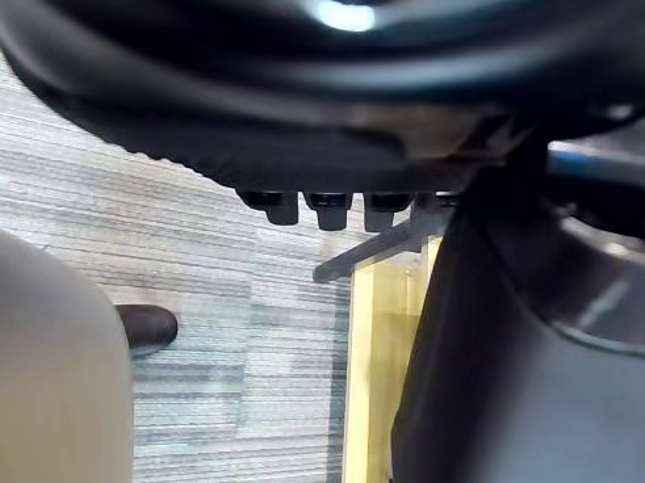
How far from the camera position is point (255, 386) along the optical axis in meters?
0.54

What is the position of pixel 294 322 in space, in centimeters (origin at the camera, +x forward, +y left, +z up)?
(57.5, 4.0, -11.9)

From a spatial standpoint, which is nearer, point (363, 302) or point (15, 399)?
point (15, 399)

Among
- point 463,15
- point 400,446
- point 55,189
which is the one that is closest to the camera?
point 463,15

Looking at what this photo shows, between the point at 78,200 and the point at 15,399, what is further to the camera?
the point at 78,200

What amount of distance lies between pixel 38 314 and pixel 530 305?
183 mm

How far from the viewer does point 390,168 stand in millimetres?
64

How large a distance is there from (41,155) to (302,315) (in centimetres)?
37.8

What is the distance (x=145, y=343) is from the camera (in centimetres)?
48.7

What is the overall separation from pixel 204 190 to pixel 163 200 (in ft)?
0.17

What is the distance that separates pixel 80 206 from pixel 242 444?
1.195ft

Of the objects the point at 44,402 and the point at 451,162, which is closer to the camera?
the point at 451,162

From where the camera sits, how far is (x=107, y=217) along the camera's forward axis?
0.52 m

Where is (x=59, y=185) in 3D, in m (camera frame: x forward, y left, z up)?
(0.506, 0.314, 0.066)

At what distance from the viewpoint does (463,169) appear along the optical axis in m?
0.06

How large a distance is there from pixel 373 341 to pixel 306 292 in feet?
0.43

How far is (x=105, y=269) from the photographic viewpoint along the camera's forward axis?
0.51 m

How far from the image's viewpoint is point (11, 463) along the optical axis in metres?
0.13

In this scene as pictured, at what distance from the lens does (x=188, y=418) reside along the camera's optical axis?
510 millimetres

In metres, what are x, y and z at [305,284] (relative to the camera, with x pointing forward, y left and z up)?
(0.591, 0.026, -0.064)

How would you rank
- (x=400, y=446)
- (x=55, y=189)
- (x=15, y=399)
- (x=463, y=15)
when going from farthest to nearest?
(x=55, y=189) > (x=15, y=399) > (x=400, y=446) > (x=463, y=15)

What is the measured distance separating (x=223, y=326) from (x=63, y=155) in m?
0.28

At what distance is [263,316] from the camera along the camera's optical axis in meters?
0.56
